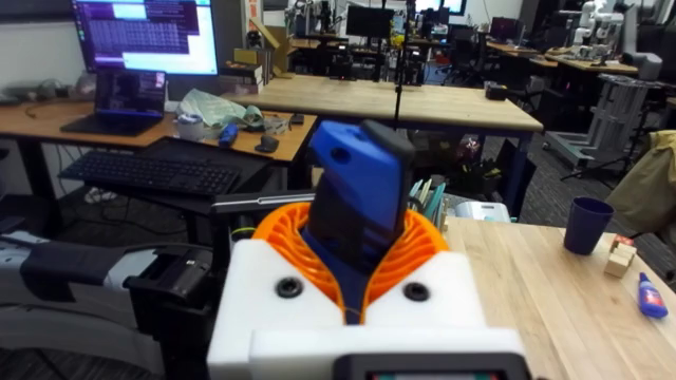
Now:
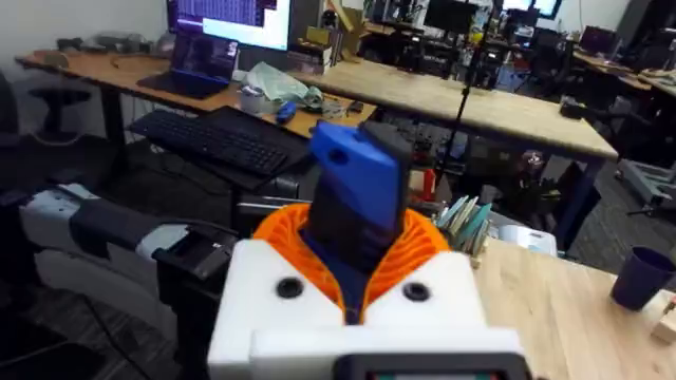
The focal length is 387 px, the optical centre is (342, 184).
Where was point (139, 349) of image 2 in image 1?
out of view
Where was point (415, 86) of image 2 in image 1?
[350, 91]
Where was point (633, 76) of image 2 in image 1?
[541, 56]
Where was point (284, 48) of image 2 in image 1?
[214, 72]
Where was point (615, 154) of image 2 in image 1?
[540, 126]
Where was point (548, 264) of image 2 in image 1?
[504, 230]
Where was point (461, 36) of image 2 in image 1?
[383, 40]
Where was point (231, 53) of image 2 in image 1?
[160, 84]
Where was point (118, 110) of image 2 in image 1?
[42, 162]
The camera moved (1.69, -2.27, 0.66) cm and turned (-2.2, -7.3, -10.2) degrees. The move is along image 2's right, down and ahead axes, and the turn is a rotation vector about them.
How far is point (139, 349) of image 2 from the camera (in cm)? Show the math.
In image 1: out of view, so can't triangulate
Estimated depth ≈ 144.8 cm
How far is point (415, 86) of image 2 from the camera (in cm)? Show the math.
In image 1: (350, 91)
Lens distortion: small
Corrected for the turn = (350, 91) rotated by (2.2, 7.3, 10.2) degrees = (418, 81)
Shift in y = 81 - 86 = -5 px, too small to triangulate
Estimated depth ≈ 222.4 cm
